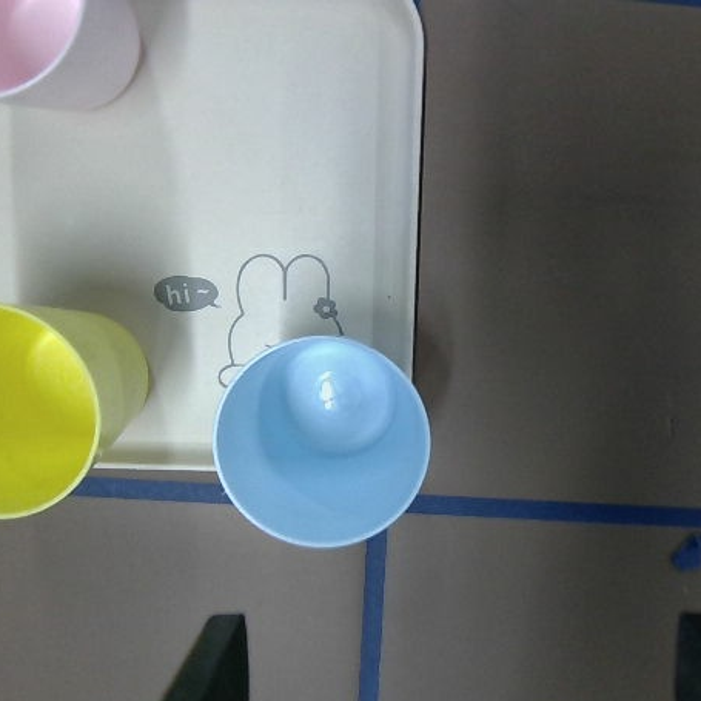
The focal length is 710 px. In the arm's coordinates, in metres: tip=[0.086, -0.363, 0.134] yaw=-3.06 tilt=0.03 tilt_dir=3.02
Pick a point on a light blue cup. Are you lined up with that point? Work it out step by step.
Light blue cup: at (319, 438)
Going straight down, the gripper lands at: (432, 451)
Gap right in the picture ≈ -0.051 m
Gap up in the picture ≈ 0.009 m
Picture right, in the arm's axes = (cos(yaw), sin(yaw)) = (cos(-3.06), sin(-3.06)) = (-0.997, -0.082)
Picture up, in the arm's axes = (-sin(yaw), cos(yaw)) = (0.082, -0.997)
Move = gap right × picture right + gap up × picture up = -0.051 × (-0.997, -0.082) + 0.009 × (0.082, -0.997) = (0.052, -0.005) m
New position = tip + move = (0.086, -0.363) + (0.052, -0.005) = (0.138, -0.368) m
Distance to move = √(0.052² + (-0.005)²) = 0.052 m
Lined up (within 0.02 m)? 0.052 ≥ 0.02, so no
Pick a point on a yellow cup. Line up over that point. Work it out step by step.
Yellow cup: at (10, 409)
Going straight down, the gripper lands at: (432, 451)
Gap right in the picture ≈ -0.176 m
Gap up in the picture ≈ 0.029 m
Picture right, in the arm's axes = (cos(yaw), sin(yaw)) = (cos(-3.06), sin(-3.06)) = (-0.997, -0.082)
Picture up, in the arm's axes = (-sin(yaw), cos(yaw)) = (0.082, -0.997)
Move = gap right × picture right + gap up × picture up = -0.176 × (-0.997, -0.082) + 0.029 × (0.082, -0.997) = (0.178, -0.014) m
New position = tip + move = (0.086, -0.363) + (0.178, -0.014) = (0.264, -0.377) m
Distance to move = √(0.178² + (-0.014)²) = 0.179 m
Lined up to begin with (within 0.02 m)? 0.179 ≥ 0.02, so no
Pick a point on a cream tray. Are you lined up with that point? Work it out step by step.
Cream tray: at (302, 171)
Going straight down, the gripper lands at: (432, 451)
Gap right in the picture ≈ -0.056 m
Gap up in the picture ≈ 0.128 m
Picture right, in the arm's axes = (cos(yaw), sin(yaw)) = (cos(-3.06), sin(-3.06)) = (-0.997, -0.082)
Picture up, in the arm's axes = (-sin(yaw), cos(yaw)) = (0.082, -0.997)
Move = gap right × picture right + gap up × picture up = -0.056 × (-0.997, -0.082) + 0.128 × (0.082, -0.997) = (0.066, -0.123) m
New position = tip + move = (0.086, -0.363) + (0.066, -0.123) = (0.152, -0.486) m
Distance to move = √(0.066² + (-0.123)²) = 0.140 m
Lined up (within 0.02 m)? 0.140 ≥ 0.02, so no
